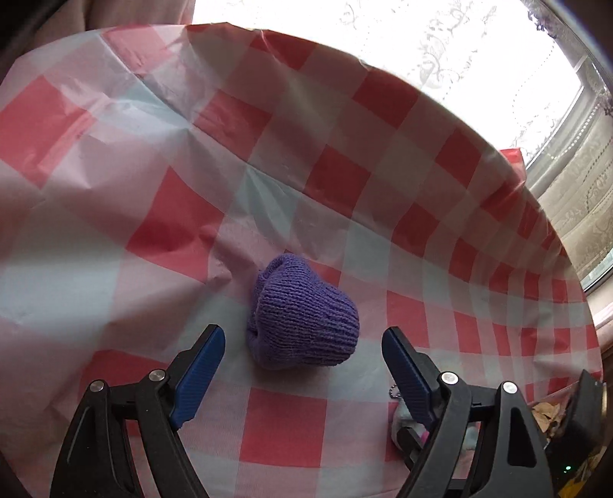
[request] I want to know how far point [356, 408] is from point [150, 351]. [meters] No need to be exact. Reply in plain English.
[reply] In the real scene, point [356, 408] and point [150, 351] are separated by 0.15 meters, point to point.
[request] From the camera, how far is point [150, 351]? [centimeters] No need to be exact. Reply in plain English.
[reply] Point [150, 351] sits 10 centimeters from the camera.
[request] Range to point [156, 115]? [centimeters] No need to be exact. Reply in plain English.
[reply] The depth of point [156, 115] is 10 centimeters.
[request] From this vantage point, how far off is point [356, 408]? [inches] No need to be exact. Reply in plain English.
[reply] Point [356, 408] lies at roughly 6 inches from the camera.
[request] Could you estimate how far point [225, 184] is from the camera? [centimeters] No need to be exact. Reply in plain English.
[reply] Point [225, 184] is at a depth of 16 centimeters.
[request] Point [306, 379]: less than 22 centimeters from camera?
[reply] Yes.
